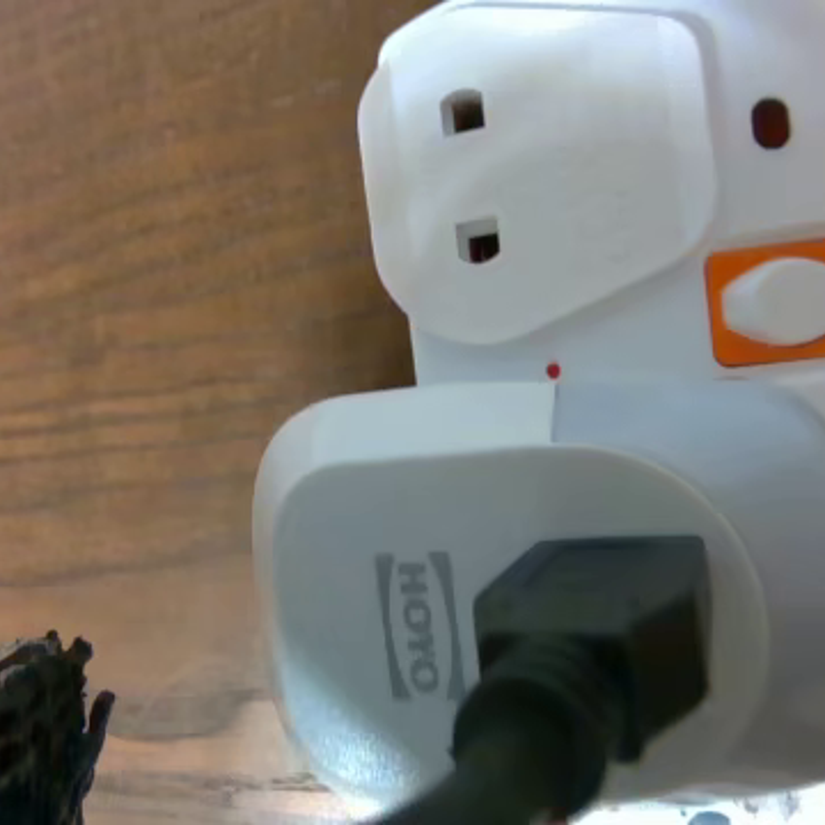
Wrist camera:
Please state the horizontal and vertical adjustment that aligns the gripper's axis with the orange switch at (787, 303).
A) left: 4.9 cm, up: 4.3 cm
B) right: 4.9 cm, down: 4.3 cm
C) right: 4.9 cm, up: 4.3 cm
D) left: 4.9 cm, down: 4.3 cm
C
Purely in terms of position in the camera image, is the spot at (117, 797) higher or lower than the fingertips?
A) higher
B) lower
B
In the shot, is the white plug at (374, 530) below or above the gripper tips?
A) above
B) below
A
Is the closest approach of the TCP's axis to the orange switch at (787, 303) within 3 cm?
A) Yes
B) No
B
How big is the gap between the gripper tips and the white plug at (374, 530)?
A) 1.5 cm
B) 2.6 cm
B
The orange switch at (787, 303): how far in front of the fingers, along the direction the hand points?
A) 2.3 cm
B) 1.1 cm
A
